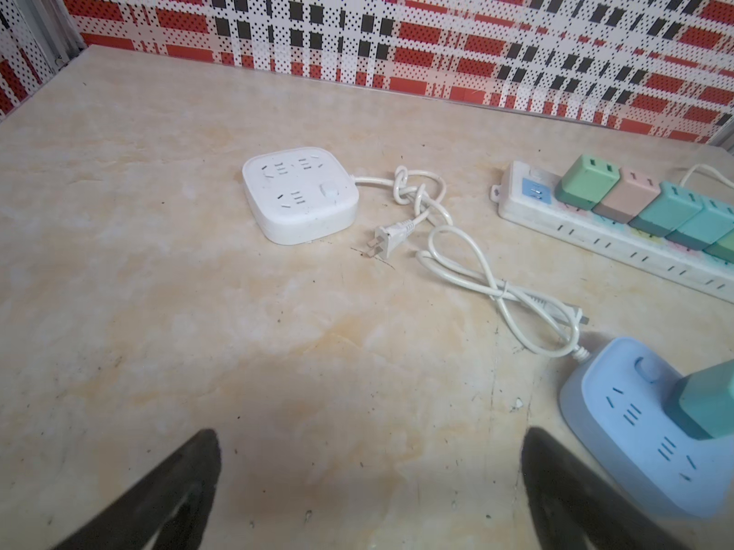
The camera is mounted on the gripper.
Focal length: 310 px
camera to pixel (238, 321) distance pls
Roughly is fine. It's 24 cm away.
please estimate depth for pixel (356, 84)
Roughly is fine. That's 55 cm.
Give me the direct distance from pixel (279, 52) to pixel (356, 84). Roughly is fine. Around 14 cm.
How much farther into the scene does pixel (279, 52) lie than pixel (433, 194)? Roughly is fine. By about 13 cm.
